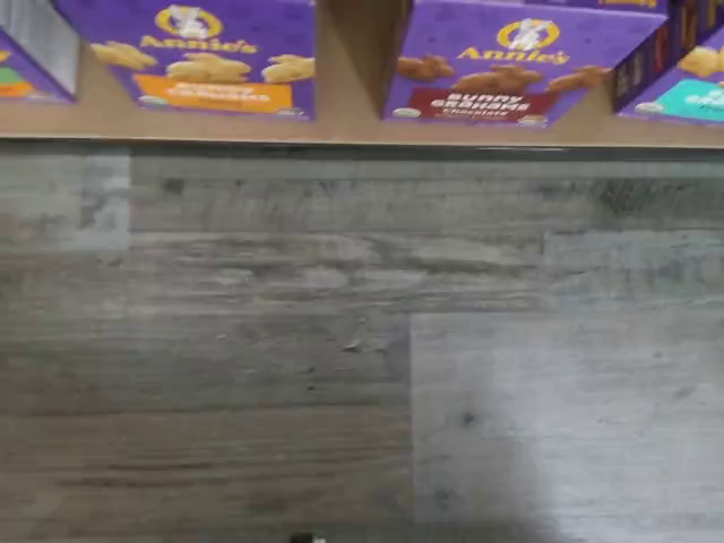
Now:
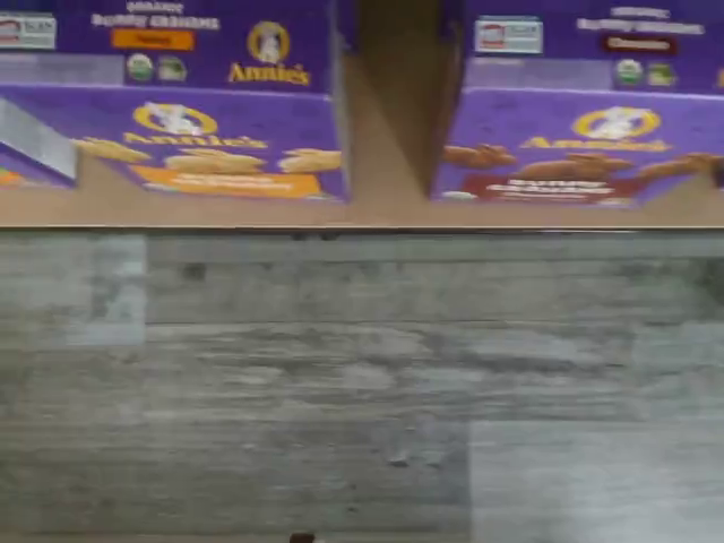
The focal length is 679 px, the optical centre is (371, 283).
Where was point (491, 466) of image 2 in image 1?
[429, 351]
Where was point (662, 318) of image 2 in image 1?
[568, 228]
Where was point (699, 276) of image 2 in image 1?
[601, 193]
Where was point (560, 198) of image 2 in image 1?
[488, 115]
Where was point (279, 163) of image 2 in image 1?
[263, 71]
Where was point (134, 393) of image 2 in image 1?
[119, 291]
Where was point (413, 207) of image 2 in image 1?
[367, 126]
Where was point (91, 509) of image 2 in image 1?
[81, 392]
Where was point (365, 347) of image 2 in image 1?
[324, 253]
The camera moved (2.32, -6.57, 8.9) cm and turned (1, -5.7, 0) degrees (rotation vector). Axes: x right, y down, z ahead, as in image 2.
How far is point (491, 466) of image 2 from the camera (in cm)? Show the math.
In image 1: (429, 351)
Lens distortion: small
Corrected for the turn = (429, 351) rotated by (-1, 5.7, 0) degrees = (498, 364)
Parallax in y = 364 − 466 = -102 px
Pixels from centre = 364 − 283 = 81 px
Depth = (focal length × move down − pixels from centre × move ahead) ÷ parallax = (679 × (-6.57) − 81 × 8.9) ÷ (-102) = (-4461.03 − 720.9) ÷ (-102) = -5181.93 ÷ (-102) = 50.8 cm
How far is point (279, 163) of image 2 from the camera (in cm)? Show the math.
In image 1: (263, 71)
Lens distortion: small
Corrected for the turn = (263, 71) rotated by (-1, 5.7, 0) degrees = (332, 86)
Parallax in y = 86 − 163 = -77 px
Pixels from centre = 86 − 283 = -197 px
Depth = (focal length × move down − pixels from centre × move ahead) ÷ parallax = (679 × (-6.57) − (-197) × 8.9) ÷ (-77) = (-4461.03 − (-1753.3)) ÷ (-77) = -2707.73 ÷ (-77) = 35.2 cm
